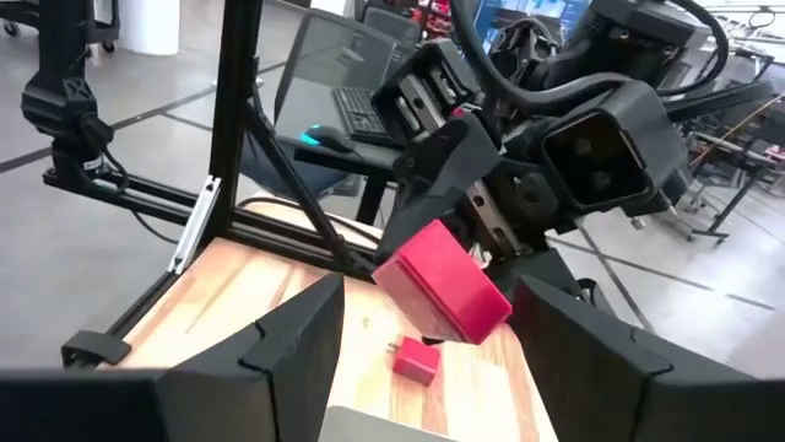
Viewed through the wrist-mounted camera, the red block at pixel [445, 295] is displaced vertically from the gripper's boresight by 0.003 m down.
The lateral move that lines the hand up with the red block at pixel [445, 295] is 0.005 m to the right.
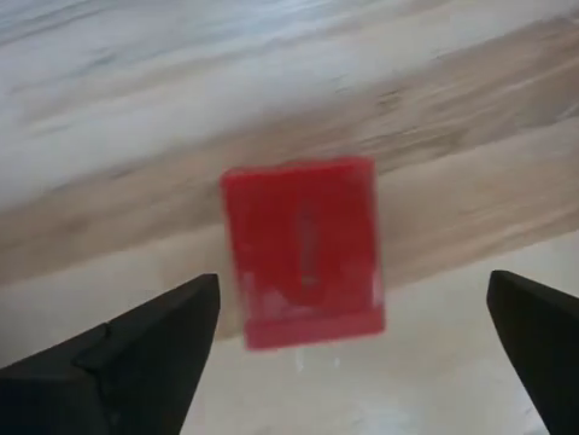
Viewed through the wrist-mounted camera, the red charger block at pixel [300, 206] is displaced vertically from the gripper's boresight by 0.018 m up.
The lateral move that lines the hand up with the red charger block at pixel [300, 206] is 0.017 m to the left.
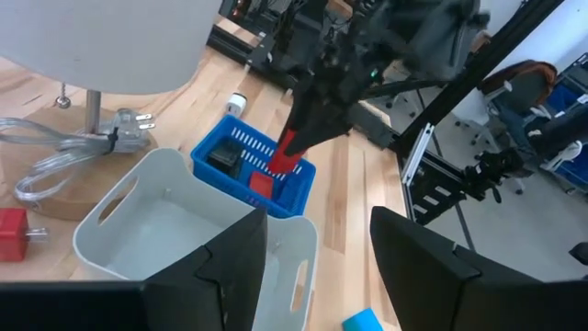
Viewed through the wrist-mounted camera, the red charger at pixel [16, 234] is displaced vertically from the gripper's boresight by 0.073 m down.
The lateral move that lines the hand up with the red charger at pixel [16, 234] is 0.231 m to the left.
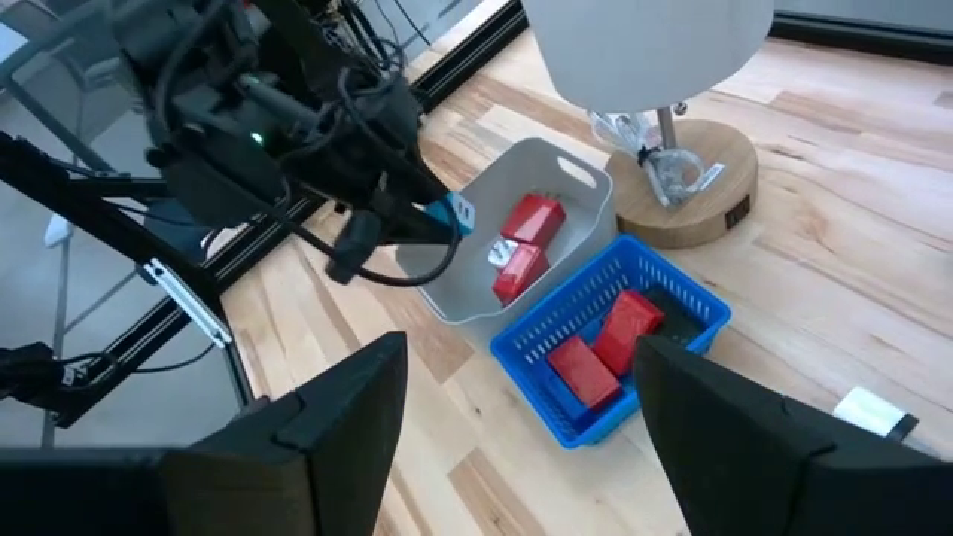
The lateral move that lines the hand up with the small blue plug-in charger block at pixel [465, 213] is 0.022 m to the left.
